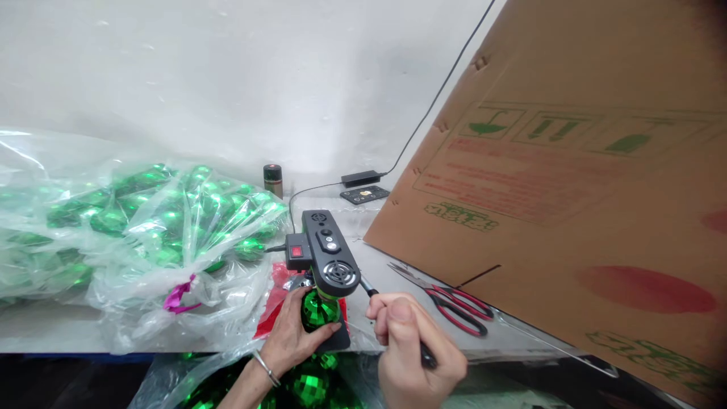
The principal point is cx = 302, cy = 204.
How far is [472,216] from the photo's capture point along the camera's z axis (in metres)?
0.324

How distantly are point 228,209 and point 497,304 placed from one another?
662 millimetres

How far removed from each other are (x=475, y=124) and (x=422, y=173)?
4.43 inches

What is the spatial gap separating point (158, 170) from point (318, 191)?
1.624ft

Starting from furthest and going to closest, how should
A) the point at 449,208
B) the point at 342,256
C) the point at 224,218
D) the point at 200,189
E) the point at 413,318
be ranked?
1. the point at 200,189
2. the point at 224,218
3. the point at 449,208
4. the point at 342,256
5. the point at 413,318

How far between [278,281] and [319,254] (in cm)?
25.0

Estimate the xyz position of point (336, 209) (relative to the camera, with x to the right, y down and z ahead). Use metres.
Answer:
(0.093, 0.018, 0.486)

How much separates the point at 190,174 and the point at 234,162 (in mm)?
204

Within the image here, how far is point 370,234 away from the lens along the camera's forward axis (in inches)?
19.24

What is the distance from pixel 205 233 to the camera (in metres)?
0.368

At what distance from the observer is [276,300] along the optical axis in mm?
356

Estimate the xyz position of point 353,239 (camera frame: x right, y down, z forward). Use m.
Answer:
(0.156, 0.144, 0.545)

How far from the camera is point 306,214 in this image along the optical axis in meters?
0.290

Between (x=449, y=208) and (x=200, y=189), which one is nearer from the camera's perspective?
(x=449, y=208)

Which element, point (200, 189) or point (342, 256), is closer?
point (342, 256)

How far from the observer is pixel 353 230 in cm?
55.4

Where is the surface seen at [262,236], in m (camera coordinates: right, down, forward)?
(-0.086, 0.089, 0.373)

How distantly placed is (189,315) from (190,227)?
19.5cm

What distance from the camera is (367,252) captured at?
50.1 cm

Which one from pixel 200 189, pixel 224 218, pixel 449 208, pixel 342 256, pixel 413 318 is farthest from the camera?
pixel 200 189

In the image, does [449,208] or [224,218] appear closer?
[449,208]

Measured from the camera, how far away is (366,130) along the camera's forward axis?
0.612 m

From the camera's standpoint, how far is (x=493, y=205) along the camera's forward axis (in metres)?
0.297
